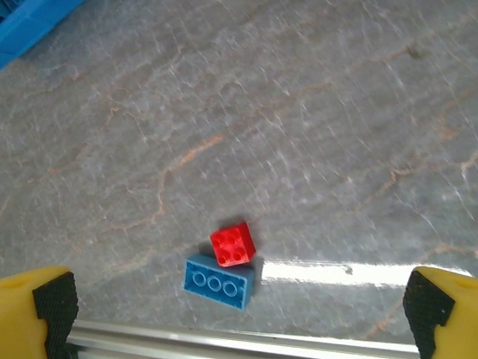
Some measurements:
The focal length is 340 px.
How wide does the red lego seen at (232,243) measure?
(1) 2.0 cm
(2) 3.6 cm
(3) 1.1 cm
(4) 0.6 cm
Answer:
(2) 3.6 cm
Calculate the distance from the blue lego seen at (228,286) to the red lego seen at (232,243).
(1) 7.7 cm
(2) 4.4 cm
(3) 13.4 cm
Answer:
(2) 4.4 cm
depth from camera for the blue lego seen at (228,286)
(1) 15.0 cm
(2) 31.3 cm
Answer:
(2) 31.3 cm
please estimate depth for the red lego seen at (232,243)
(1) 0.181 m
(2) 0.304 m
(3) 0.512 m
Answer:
(2) 0.304 m
